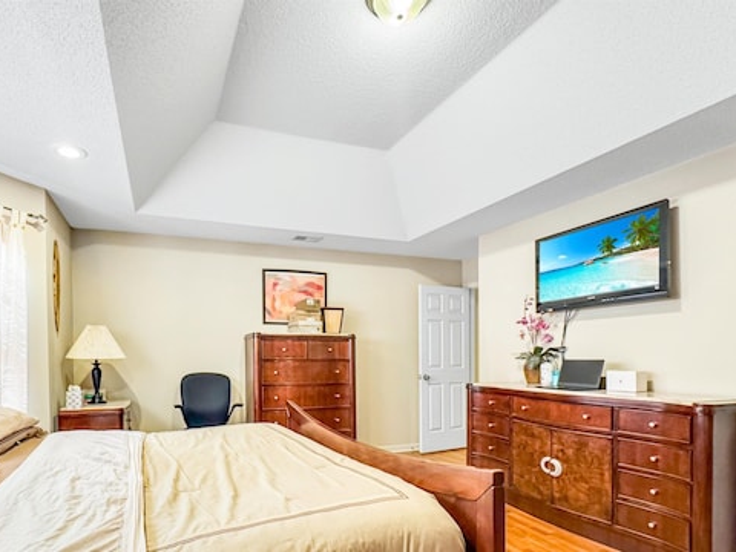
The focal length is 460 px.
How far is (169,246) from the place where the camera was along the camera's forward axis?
4.44 meters

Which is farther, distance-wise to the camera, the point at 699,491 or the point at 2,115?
the point at 699,491

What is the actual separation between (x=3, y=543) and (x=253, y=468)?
88cm

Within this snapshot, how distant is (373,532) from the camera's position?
1.27m

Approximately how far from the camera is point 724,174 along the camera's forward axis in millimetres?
2884

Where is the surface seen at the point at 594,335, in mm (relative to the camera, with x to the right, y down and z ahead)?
(1682, 445, 3619)

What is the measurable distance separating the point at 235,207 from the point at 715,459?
11.7 ft

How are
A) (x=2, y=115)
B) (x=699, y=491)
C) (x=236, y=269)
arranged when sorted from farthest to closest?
(x=236, y=269), (x=699, y=491), (x=2, y=115)

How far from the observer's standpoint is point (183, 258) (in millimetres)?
4496

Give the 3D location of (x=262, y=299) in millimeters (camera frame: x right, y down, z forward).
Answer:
(-1141, 256, 4816)

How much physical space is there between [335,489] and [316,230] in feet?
9.99

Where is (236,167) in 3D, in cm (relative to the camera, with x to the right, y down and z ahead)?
(-111, -91, 375)

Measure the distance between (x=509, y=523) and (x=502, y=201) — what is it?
7.56 ft

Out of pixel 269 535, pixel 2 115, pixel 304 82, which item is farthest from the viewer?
pixel 304 82

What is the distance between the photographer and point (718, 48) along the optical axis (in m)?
2.18

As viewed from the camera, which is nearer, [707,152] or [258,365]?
[707,152]

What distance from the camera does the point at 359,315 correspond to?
17.6 feet

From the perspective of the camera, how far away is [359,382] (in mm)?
5261

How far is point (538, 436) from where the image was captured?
3.38 metres

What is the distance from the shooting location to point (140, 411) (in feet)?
13.6

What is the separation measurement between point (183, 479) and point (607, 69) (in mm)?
2807

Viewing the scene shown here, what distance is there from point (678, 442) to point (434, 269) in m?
3.56
